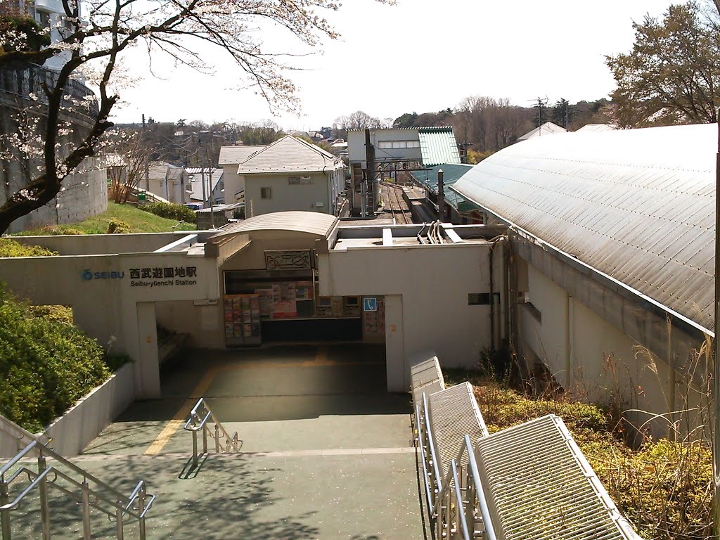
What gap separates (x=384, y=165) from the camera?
60.5 meters

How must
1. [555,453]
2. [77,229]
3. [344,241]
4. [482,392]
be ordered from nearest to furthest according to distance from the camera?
[555,453] < [482,392] < [344,241] < [77,229]

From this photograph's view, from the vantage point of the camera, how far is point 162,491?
8.98m

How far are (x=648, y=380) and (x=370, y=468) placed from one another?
3706mm

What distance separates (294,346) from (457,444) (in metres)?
13.2

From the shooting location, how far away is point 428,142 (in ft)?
175

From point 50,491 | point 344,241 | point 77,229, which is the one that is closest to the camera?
point 50,491

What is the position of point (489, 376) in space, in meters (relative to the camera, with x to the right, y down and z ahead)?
(2.40, 1.99, 14.00)

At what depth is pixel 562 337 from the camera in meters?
11.9

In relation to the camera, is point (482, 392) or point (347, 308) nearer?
point (482, 392)

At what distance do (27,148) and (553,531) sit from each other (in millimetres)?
14048

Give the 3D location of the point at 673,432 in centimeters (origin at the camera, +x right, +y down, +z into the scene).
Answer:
(298, 154, 715)

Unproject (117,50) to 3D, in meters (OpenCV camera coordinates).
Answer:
(-3.68, -3.33, 11.40)

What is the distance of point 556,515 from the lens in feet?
15.2

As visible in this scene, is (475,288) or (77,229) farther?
(77,229)

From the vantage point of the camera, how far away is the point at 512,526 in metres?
4.65

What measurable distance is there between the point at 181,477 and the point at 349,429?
507cm

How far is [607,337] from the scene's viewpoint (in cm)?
971

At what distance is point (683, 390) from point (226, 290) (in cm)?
1604

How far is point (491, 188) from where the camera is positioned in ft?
69.9

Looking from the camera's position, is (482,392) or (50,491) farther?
(482,392)

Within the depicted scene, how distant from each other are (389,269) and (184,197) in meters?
66.1

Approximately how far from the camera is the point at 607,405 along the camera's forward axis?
336 inches
